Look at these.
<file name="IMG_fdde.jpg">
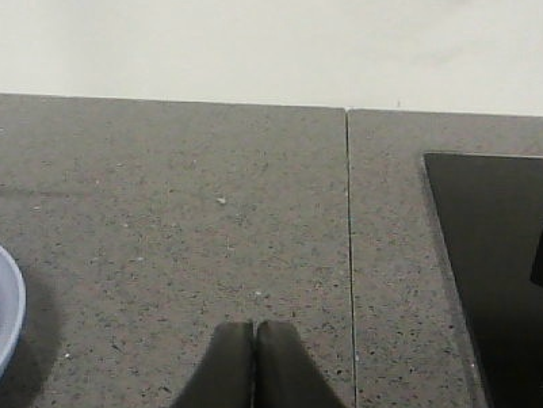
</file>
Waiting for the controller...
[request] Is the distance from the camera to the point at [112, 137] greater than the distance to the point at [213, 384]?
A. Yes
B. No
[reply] A
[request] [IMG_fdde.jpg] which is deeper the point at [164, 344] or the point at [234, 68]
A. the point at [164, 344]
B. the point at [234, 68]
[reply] B
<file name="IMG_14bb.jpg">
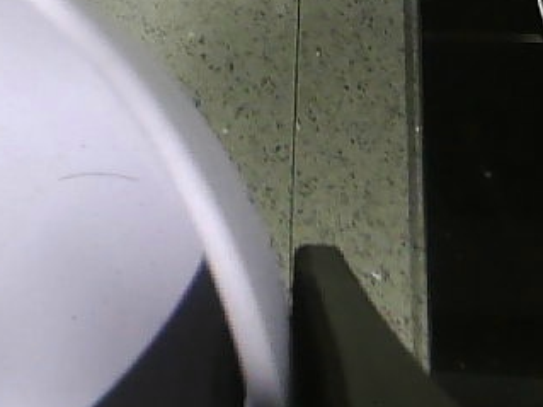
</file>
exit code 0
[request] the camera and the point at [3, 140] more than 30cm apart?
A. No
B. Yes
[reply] A
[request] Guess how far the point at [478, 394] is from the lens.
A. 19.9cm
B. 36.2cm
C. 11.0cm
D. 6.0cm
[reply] B
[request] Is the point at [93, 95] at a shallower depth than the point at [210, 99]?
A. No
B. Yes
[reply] B
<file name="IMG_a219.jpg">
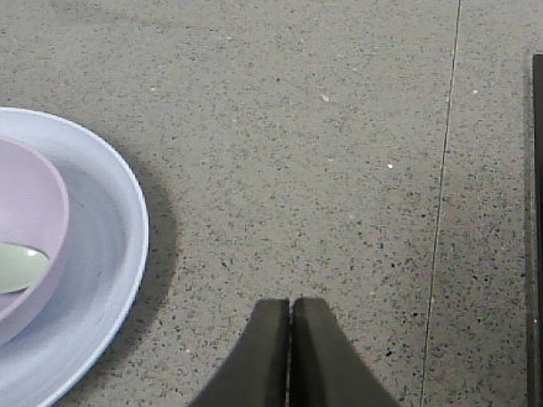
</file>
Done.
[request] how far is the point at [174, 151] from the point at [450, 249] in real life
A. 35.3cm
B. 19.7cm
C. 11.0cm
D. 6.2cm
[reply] B
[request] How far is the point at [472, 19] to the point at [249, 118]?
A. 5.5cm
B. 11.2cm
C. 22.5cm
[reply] C
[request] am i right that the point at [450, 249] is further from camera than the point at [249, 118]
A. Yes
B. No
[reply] B
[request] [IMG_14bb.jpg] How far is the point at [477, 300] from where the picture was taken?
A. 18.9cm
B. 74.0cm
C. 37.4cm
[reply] C
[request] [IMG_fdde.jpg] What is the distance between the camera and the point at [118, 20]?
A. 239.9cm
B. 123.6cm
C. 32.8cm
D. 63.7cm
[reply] D
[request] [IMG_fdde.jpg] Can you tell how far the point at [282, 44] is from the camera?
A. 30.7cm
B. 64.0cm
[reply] B
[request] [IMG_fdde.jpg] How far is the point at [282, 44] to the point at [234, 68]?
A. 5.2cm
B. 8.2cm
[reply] A
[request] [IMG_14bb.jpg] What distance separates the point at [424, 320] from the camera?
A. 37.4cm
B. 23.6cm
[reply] A
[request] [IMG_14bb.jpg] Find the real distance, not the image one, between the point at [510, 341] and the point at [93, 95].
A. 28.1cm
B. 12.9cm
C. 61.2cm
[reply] A
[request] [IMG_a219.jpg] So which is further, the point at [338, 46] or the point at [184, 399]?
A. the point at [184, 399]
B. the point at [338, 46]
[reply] B
